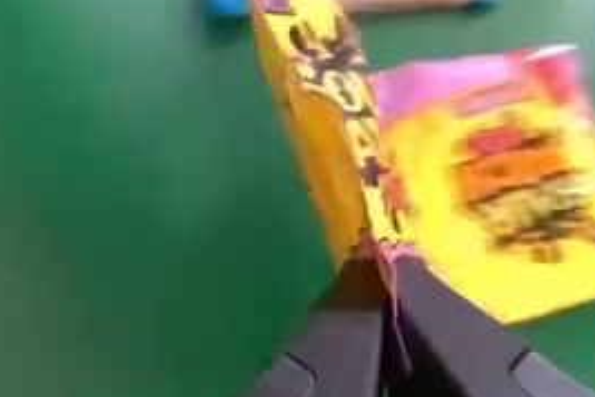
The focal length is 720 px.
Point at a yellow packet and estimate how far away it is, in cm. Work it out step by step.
Position in the image: (304, 32)
Edge pixels: (278, 99), (366, 74)
Size in the image = √((366 − 278)² + (99 − 74)²) = 91 px
Physical size ≈ 1.5 cm
Distance = focal length × physical size ÷ size in the image = 720 × 1.5 ÷ 91 = 11.9 cm
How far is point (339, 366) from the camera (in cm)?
7.0
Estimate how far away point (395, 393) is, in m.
0.088
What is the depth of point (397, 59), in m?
0.210
